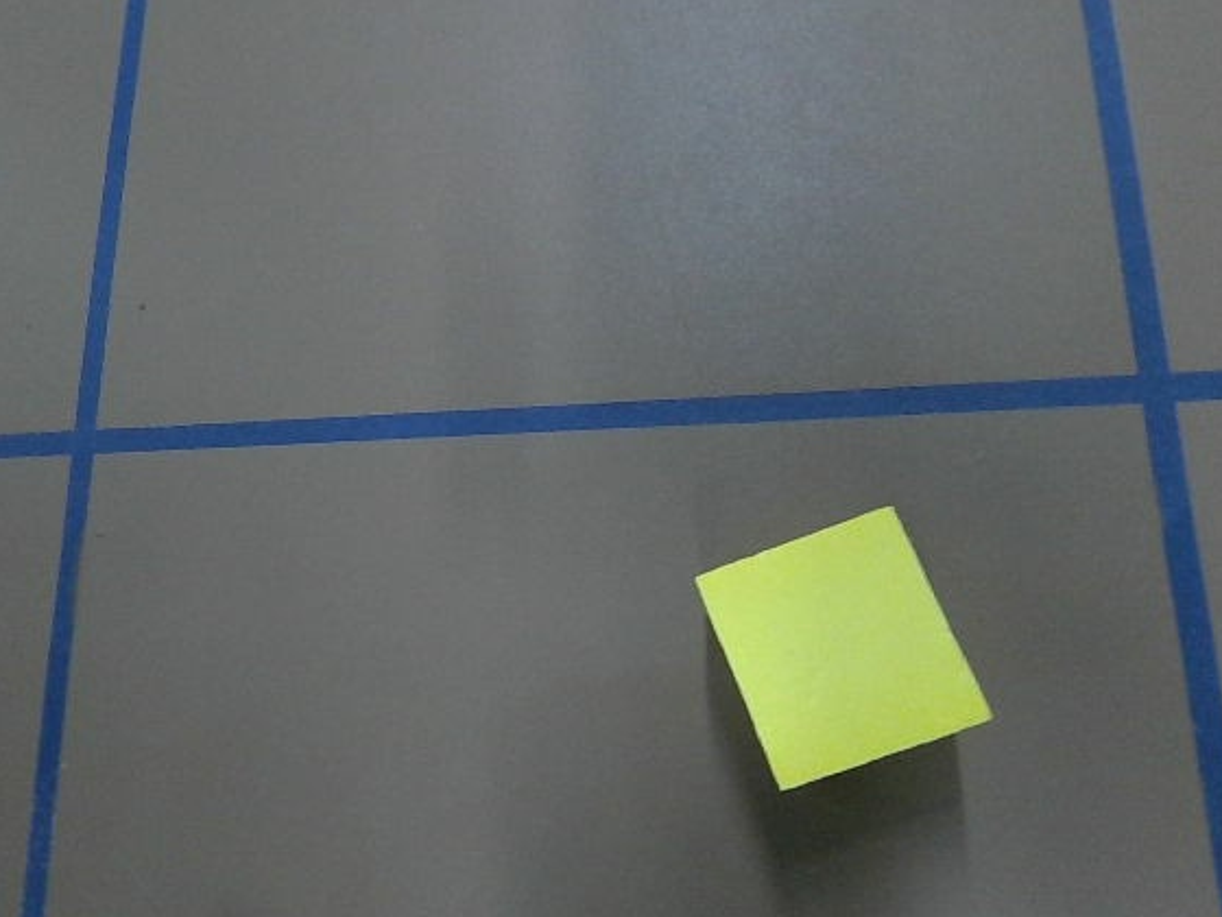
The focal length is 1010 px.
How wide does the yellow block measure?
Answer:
The width of the yellow block is 5.8 cm.
